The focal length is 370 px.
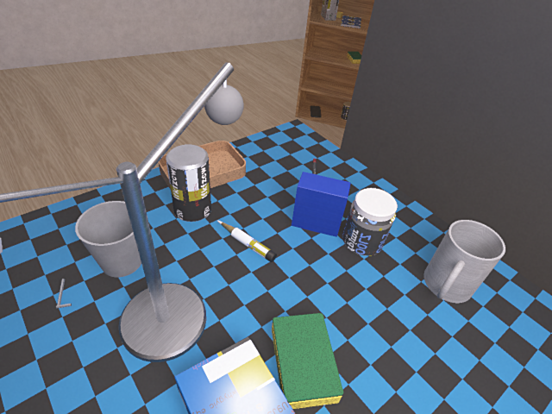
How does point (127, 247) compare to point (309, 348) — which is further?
point (127, 247)

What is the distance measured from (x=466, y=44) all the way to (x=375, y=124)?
305 mm

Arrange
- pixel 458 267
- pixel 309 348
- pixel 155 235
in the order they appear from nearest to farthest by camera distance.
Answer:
pixel 309 348 < pixel 458 267 < pixel 155 235

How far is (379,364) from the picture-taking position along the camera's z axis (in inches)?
19.46

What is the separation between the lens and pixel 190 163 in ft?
1.894

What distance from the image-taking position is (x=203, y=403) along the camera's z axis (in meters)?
0.408

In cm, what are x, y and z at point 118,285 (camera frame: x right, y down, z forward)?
(-23.1, 11.6, 55.1)

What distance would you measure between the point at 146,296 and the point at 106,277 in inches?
3.20

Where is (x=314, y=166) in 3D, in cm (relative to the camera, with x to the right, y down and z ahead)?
(8.1, -8.4, 78.8)

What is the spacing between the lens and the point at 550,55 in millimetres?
654

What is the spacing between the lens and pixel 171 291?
0.535 m

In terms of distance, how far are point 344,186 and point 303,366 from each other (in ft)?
0.938

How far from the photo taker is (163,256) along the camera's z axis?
0.596 metres

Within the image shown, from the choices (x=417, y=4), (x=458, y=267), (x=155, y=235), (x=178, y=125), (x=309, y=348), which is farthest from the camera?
(x=417, y=4)

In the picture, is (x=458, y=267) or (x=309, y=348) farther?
(x=458, y=267)

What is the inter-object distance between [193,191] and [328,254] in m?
0.244

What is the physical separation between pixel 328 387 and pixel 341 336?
0.091 metres

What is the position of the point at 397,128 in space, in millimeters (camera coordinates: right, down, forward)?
(314, -202, 970)

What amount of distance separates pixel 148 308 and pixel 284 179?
367 millimetres

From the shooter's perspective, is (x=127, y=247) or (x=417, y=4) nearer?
(x=127, y=247)

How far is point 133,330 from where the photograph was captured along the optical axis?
1.599 feet

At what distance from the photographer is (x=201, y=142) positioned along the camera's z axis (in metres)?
2.355

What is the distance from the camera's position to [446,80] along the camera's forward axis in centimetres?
81.8
